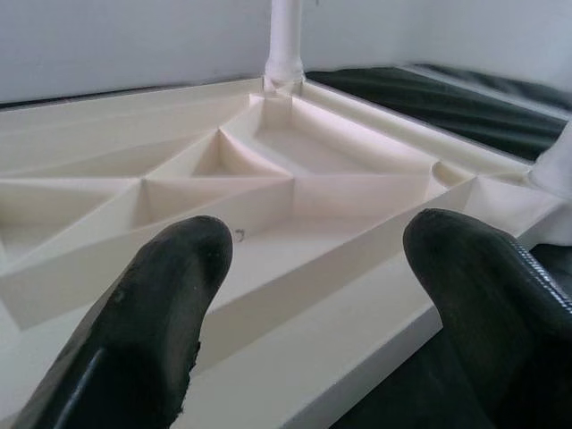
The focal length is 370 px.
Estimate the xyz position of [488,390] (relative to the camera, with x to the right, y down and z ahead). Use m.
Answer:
(0.037, 0.032, 0.068)

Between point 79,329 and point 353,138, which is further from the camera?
point 353,138

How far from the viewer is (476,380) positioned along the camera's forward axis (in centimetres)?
7.1

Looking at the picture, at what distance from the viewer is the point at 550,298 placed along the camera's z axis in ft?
0.198

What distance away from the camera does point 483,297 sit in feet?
0.229

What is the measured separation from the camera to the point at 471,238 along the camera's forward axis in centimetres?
7.8

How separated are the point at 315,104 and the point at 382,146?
87mm

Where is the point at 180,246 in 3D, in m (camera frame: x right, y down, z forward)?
(-0.023, 0.006, 0.076)

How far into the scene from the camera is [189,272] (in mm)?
74

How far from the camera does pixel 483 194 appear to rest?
230 millimetres

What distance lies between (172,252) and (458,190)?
197 mm

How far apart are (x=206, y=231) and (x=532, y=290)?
2.67 inches

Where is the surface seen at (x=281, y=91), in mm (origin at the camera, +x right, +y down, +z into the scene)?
(-11, -127, 368)

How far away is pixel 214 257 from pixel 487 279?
0.194 ft

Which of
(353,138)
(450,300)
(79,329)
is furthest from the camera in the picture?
(353,138)

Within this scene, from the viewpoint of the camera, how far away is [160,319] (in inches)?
2.42

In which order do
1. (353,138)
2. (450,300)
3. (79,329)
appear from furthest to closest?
(353,138)
(450,300)
(79,329)

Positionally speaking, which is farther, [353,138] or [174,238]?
[353,138]

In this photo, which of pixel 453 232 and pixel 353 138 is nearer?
pixel 453 232

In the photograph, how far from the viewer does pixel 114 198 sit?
18.7 centimetres

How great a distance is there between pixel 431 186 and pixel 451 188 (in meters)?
0.012

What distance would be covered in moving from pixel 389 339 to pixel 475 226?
0.203 ft

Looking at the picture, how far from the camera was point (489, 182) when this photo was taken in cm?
23.1
